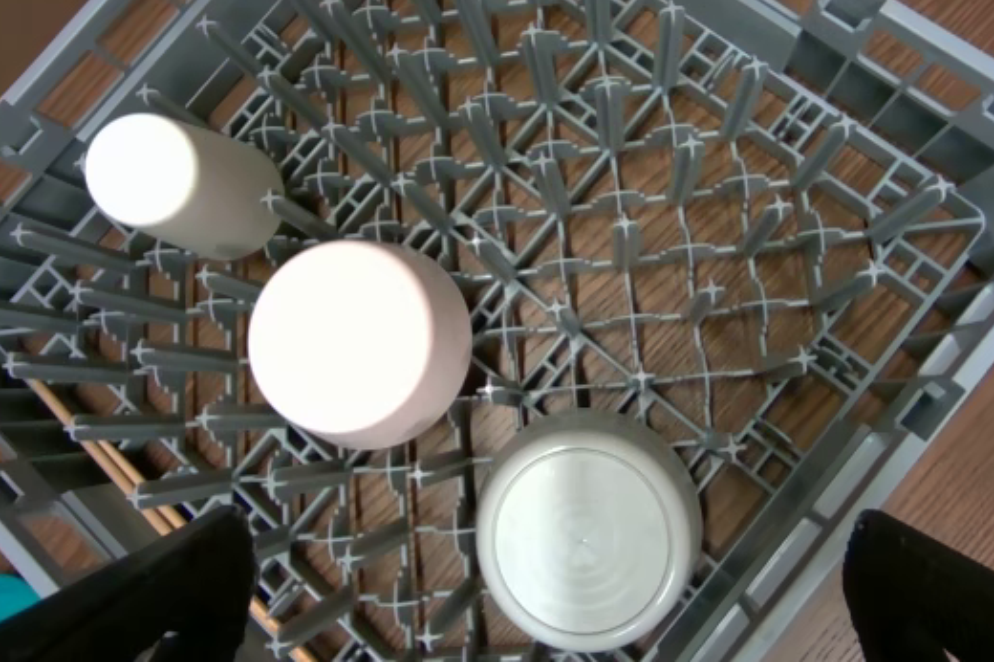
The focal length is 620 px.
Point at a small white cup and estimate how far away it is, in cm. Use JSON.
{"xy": [180, 180], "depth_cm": 30.7}
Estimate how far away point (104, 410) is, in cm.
41.7
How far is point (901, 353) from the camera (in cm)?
35.2
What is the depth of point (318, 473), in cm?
35.4
